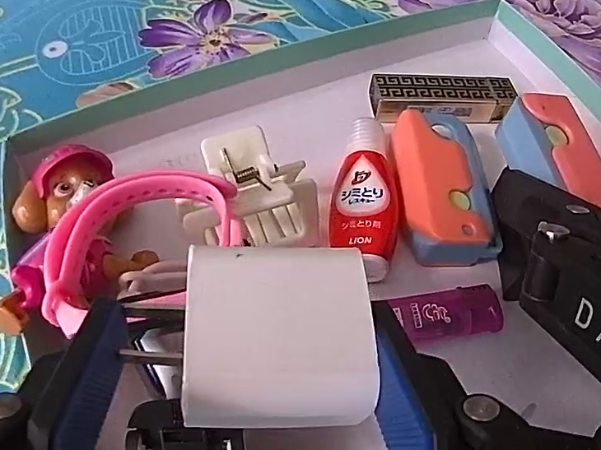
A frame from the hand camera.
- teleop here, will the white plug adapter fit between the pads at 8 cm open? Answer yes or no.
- Yes
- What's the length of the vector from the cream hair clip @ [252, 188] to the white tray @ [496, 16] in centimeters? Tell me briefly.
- Roughly 21.9 cm in a straight line.
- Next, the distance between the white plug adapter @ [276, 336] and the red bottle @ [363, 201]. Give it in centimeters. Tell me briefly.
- Approximately 10.2 cm.
